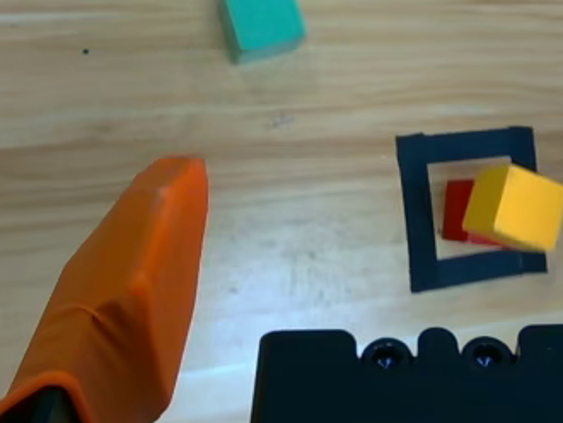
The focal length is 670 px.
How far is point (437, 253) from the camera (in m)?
0.45
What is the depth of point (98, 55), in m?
0.40
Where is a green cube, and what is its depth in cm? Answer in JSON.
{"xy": [258, 11], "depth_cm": 38.8}
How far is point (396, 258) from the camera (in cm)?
43.8
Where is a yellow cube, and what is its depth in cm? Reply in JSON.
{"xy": [516, 208], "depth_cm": 37.6}
